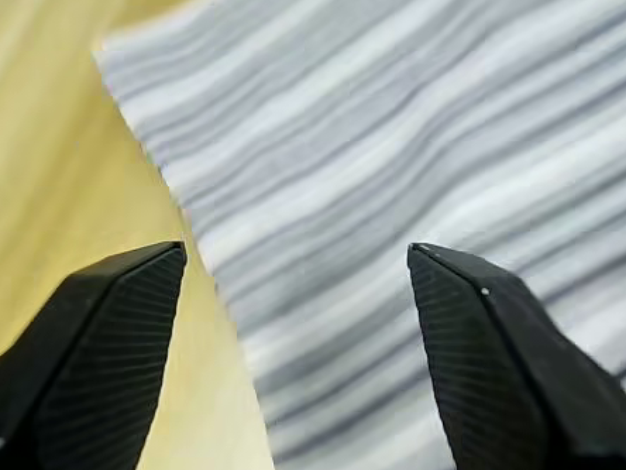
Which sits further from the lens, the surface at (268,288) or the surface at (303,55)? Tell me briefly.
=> It's the surface at (303,55).
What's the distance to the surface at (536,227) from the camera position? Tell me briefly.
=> Roughly 133 mm from the viewpoint.
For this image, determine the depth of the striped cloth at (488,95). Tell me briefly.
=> I'd say 146 mm.
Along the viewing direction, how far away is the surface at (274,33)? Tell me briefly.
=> Maybe 168 mm.
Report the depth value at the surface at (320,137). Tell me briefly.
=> The camera is 149 mm from the surface at (320,137).
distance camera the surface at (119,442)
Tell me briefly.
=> Looks like 70 mm.
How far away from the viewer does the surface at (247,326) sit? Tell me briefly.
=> Roughly 138 mm.
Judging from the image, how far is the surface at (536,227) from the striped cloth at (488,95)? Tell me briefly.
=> I'd say 48 mm.
